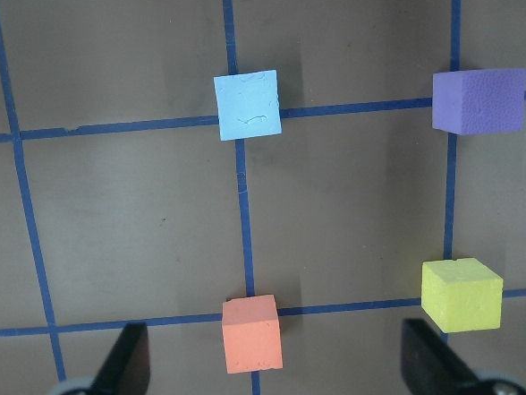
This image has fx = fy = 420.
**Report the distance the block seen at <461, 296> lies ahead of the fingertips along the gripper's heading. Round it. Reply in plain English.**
Estimated 27 cm.

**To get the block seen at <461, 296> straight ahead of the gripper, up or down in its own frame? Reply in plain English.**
Move the gripper down.

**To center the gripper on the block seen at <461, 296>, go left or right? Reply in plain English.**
Right, I think.

